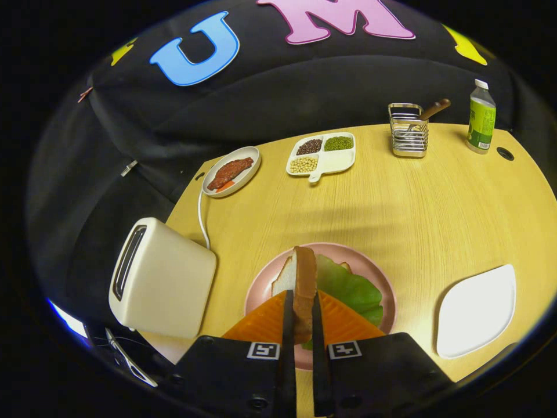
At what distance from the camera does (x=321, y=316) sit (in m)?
0.095

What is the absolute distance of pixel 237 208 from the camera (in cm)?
44.1

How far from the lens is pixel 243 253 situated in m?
0.339

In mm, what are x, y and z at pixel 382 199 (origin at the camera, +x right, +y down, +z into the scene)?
(169, -20, 280)

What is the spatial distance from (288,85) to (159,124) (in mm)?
580

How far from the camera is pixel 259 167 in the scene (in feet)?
1.727

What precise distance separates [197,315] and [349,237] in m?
0.303

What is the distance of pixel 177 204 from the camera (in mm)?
650

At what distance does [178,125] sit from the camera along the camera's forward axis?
2.070 ft

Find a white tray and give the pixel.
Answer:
[477, 311]

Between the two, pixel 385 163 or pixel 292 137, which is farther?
pixel 292 137

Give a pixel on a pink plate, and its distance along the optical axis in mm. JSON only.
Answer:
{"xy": [378, 278], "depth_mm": 190}

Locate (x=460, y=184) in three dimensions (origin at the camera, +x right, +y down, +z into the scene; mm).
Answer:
(315, -56, 217)

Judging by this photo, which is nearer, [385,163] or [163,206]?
[385,163]

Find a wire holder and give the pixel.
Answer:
[409,130]

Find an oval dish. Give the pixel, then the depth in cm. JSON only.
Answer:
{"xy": [231, 173], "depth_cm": 53.7}

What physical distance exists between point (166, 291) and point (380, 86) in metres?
0.708

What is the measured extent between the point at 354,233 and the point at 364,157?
0.211m

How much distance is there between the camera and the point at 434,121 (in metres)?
0.379

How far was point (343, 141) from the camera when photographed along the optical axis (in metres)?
0.420

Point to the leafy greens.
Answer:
(352, 287)

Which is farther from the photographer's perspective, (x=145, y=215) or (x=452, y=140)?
(x=145, y=215)

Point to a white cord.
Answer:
(200, 218)
